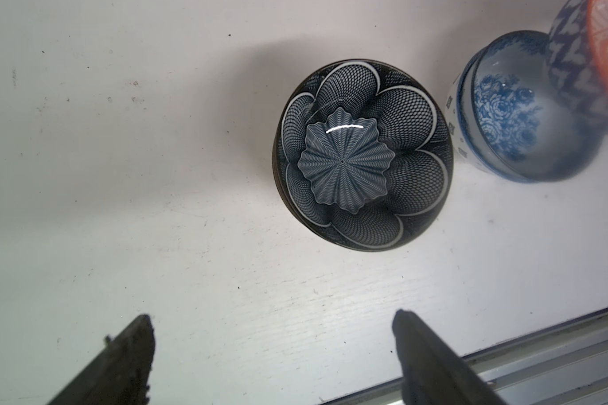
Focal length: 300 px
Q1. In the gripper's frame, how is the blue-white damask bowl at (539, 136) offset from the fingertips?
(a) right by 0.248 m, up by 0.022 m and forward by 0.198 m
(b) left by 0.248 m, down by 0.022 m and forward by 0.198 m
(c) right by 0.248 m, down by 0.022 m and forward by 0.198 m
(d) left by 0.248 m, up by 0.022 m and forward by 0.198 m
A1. c

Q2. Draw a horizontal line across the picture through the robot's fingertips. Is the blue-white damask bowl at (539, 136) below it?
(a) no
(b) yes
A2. a

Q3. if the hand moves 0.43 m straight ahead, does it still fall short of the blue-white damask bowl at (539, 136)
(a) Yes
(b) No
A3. b

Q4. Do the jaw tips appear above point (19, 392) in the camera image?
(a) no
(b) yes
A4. b

